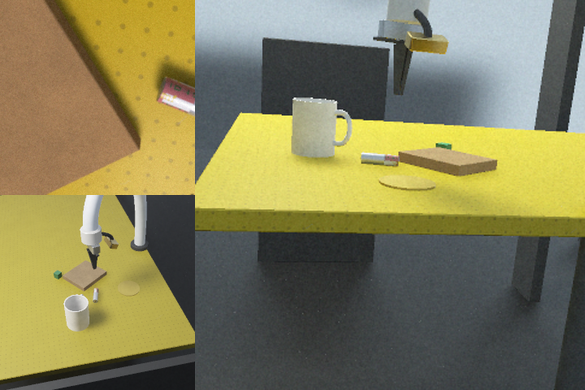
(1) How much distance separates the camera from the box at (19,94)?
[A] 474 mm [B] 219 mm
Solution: B
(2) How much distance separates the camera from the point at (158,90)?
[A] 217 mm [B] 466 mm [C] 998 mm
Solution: A
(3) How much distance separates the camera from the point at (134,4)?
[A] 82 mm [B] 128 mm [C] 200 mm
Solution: C
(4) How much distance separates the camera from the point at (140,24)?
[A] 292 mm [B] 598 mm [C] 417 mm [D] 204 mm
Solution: D
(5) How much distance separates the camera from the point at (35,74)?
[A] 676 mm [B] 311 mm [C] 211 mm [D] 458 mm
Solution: C
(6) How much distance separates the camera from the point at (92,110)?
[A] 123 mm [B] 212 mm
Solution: B
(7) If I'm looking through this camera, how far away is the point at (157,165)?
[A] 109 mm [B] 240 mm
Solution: B
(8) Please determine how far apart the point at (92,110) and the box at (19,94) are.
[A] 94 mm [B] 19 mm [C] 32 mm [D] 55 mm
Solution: D
